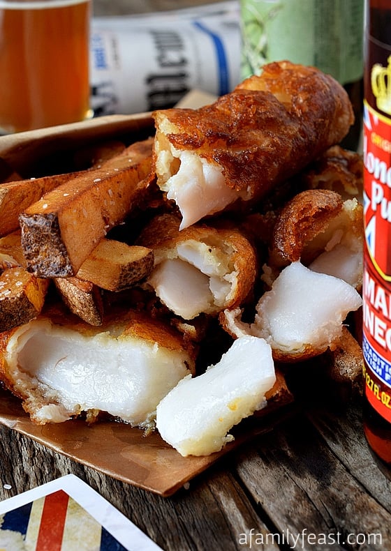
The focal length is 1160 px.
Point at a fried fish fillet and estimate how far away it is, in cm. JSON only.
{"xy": [248, 138], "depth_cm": 42.5}
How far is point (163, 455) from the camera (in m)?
0.390
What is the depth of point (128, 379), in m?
0.406
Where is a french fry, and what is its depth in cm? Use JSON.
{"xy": [84, 213], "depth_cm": 39.4}
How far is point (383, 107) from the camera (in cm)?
34.9
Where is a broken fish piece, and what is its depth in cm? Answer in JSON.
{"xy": [299, 313], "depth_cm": 40.8}
